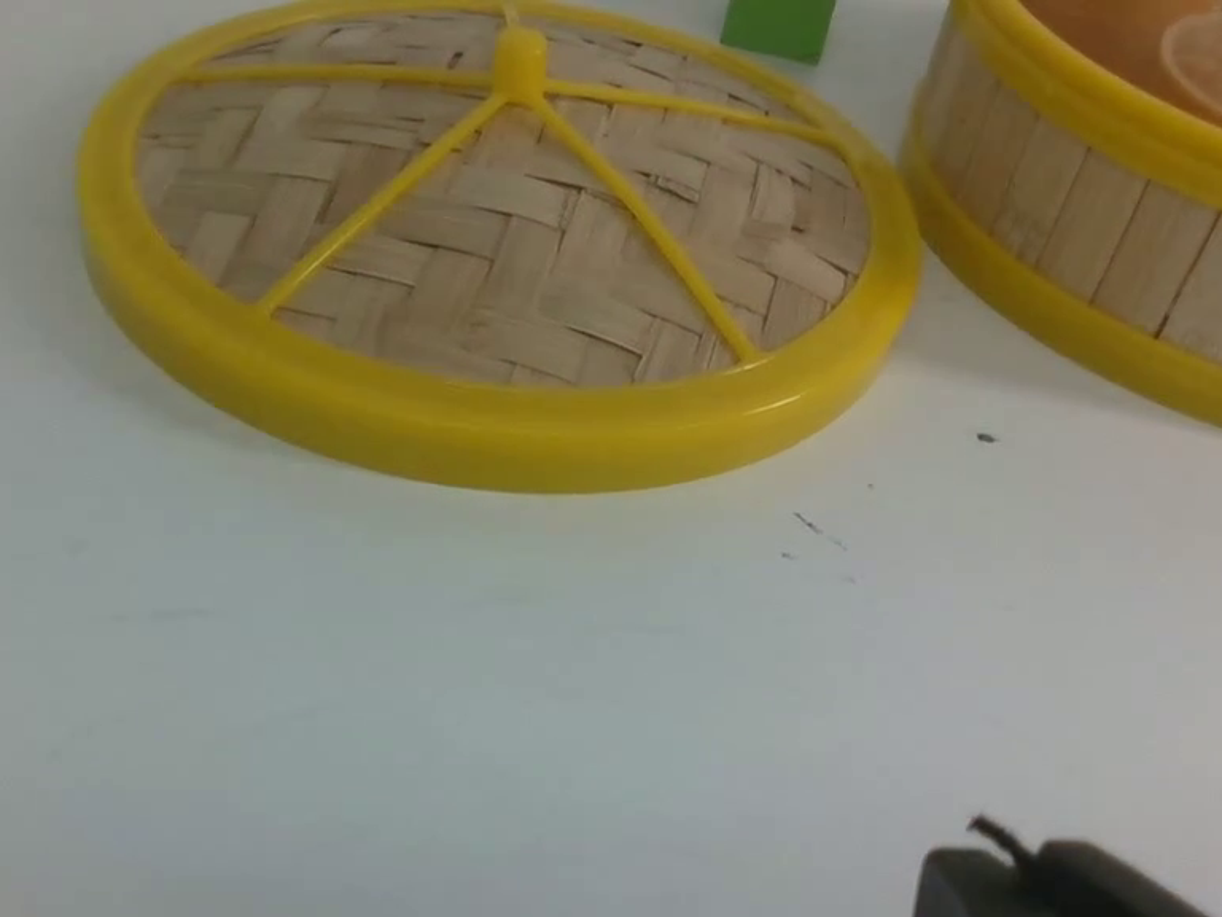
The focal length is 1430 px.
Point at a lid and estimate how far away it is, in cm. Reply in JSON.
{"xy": [503, 247], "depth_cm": 32.2}
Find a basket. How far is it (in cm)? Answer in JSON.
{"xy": [1190, 265], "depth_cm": 33.5}
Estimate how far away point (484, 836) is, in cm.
24.2
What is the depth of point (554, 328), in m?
0.31
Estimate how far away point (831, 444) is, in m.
0.33
